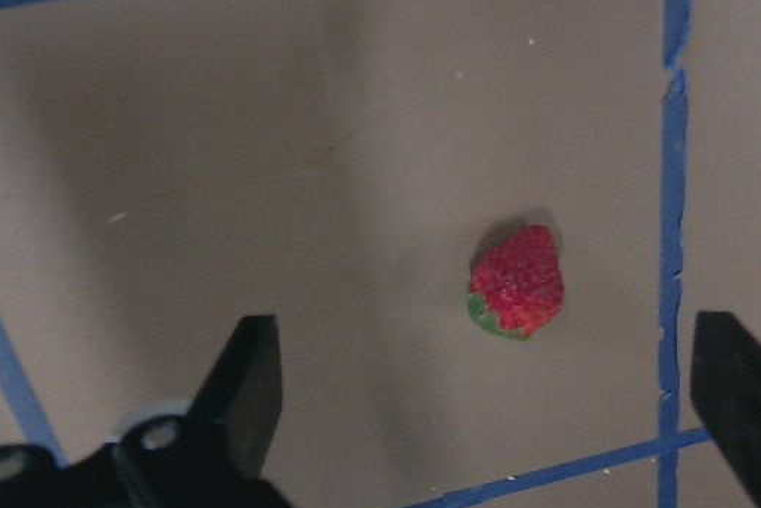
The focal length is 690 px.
the small red strawberry seen at (516, 285) z-depth (millimetres)	227
the small red strawberry seen at (516, 285) width across (millimetres)	35
